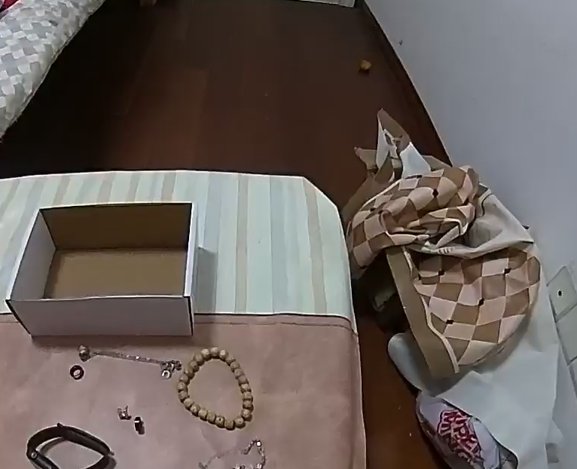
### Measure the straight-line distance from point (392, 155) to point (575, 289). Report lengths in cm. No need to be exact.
50 centimetres

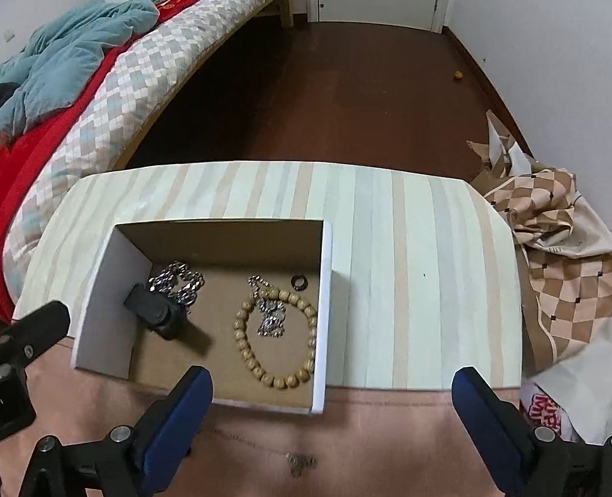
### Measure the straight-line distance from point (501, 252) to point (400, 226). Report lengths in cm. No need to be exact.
10 centimetres

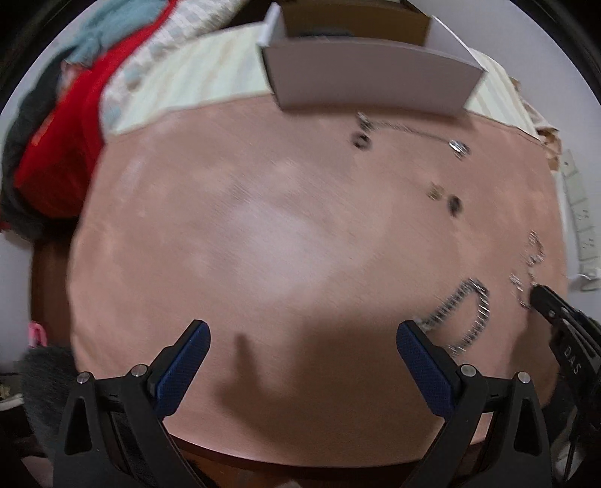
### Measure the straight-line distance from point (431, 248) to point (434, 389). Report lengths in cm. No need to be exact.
10 centimetres

